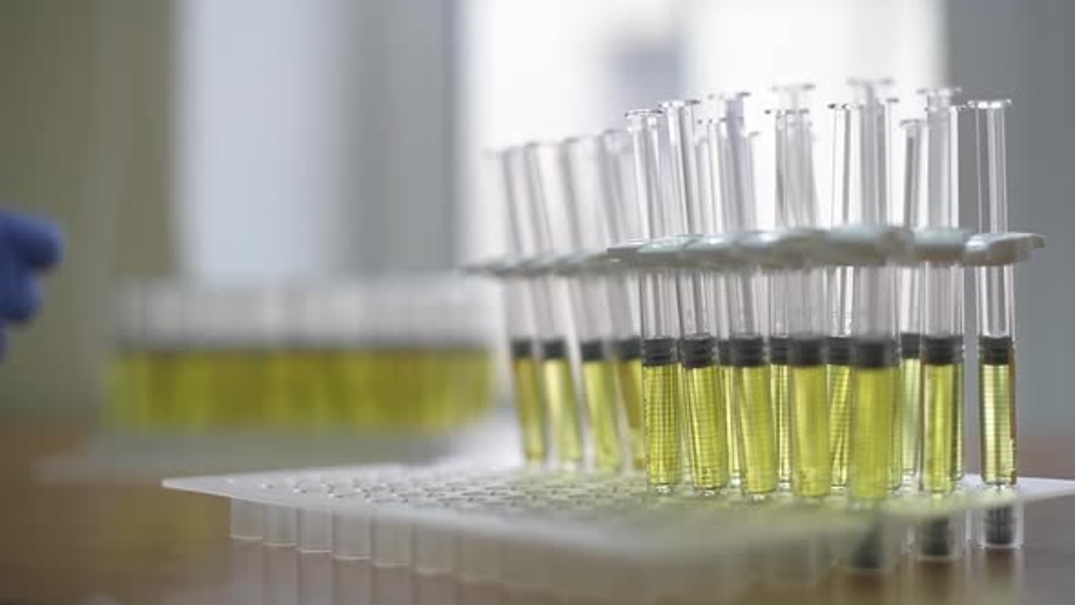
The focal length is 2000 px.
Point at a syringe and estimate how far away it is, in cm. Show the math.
Position in the image: (942, 332)
Opposite edges: (942, 88), (942, 558)
Size in pixels = 558 - 88 = 470 px
True size: about 10.5 cm
Depth = focal length * true size / size in pixels = 2000 * 10.5 / 470 = 44.7 cm
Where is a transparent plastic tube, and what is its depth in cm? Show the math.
Position in the image: (995, 330)
Opposite edges: (992, 101), (1003, 545)
Size in pixels = sqrt((1003 - 992)^2 + (545 - 101)^2) = 444 px
True size: about 10.1 cm
Depth = focal length * true size / size in pixels = 2000 * 10.1 / 444 = 45.5 cm
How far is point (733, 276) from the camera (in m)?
0.45
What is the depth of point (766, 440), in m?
0.44
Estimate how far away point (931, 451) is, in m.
0.44
